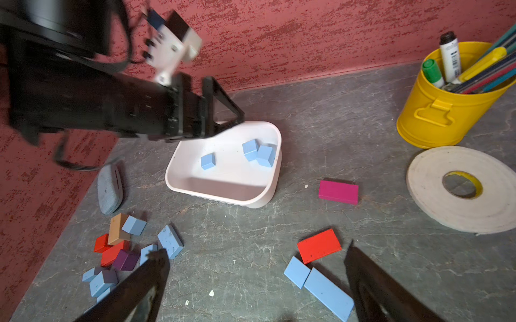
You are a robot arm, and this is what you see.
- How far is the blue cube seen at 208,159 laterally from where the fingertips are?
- 114 mm to the left
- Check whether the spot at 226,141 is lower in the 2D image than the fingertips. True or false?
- false
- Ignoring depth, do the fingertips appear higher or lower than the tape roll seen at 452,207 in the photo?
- lower
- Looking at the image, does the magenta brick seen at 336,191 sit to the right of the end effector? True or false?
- true
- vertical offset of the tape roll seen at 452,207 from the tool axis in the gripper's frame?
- 82 mm down
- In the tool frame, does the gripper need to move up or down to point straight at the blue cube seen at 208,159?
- down
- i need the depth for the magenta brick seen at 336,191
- approx. 308 mm
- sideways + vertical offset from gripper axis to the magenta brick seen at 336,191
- 136 mm to the right; 98 mm down
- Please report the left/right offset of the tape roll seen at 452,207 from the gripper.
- 274 mm to the right
